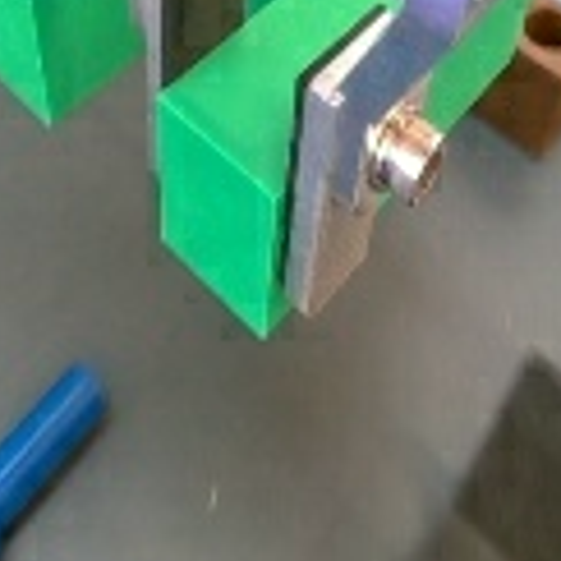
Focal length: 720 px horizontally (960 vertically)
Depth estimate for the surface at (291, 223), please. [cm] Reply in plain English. About 14.5 centimeters from the camera.
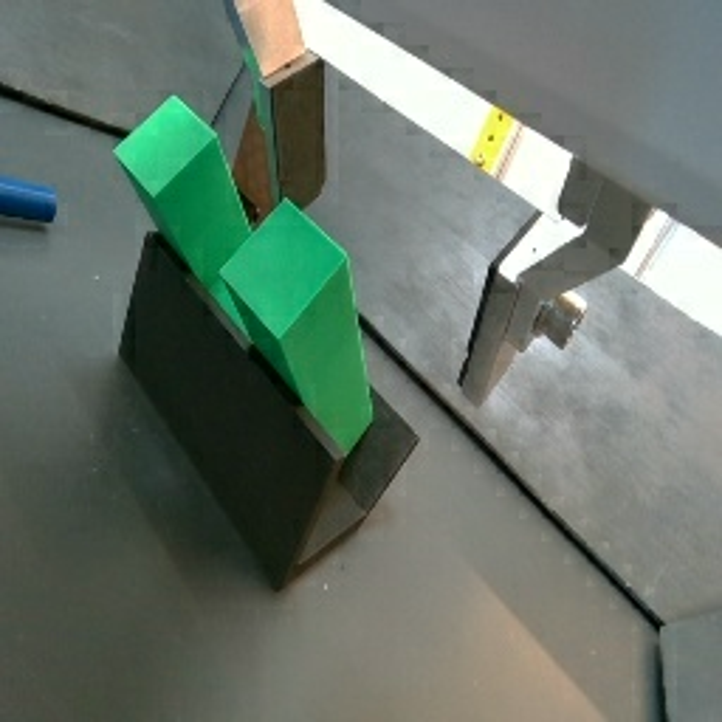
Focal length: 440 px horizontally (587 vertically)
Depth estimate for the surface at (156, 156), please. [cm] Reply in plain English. About 16.4 centimeters from the camera.
